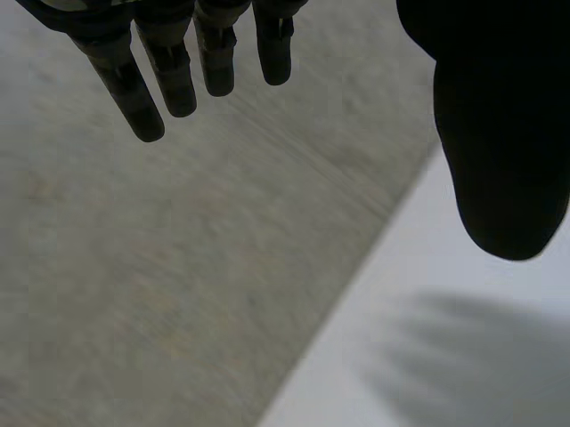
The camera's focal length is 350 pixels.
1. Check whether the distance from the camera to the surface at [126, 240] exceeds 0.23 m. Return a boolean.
True
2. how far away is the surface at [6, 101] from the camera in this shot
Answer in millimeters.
It's about 440 mm away.
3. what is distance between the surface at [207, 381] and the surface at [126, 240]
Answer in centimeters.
approx 20.6 cm
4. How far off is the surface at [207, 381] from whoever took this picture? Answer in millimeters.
That's 440 mm.
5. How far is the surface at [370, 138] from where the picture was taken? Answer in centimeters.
Looks like 51.5 cm.
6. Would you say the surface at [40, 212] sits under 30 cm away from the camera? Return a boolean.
False
